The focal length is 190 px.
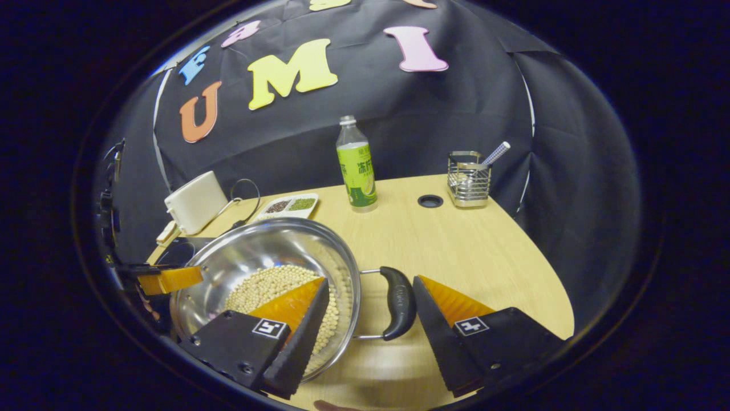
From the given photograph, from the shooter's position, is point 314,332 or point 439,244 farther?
point 439,244

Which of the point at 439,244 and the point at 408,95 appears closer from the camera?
the point at 439,244

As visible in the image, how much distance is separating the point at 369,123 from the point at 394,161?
0.174 meters

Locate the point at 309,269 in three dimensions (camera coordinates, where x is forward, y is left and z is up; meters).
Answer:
(0.238, 0.080, -0.095)

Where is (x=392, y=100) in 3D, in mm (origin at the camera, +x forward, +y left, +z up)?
(497, -82, 403)

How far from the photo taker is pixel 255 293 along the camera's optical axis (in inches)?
7.92

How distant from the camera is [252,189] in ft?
2.181

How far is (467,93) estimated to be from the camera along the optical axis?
1.471ft

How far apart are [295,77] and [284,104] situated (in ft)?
0.416

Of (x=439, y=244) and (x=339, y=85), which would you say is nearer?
(x=439, y=244)

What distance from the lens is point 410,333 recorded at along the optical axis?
149 millimetres

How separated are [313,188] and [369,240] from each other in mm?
446

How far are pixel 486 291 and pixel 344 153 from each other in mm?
338

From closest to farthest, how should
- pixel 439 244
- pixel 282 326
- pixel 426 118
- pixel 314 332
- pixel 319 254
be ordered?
pixel 282 326 → pixel 314 332 → pixel 319 254 → pixel 439 244 → pixel 426 118

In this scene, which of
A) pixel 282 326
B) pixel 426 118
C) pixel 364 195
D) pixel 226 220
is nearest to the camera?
pixel 282 326

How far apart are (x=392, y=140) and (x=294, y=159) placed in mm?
354

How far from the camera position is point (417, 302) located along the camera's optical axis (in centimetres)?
12.0

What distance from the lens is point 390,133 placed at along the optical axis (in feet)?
1.843

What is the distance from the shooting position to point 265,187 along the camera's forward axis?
0.665 meters

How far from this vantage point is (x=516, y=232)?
242 mm

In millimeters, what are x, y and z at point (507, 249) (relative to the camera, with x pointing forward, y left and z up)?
(218, -219, -70)

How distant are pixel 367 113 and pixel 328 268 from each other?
53.9 centimetres

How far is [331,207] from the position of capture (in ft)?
1.414
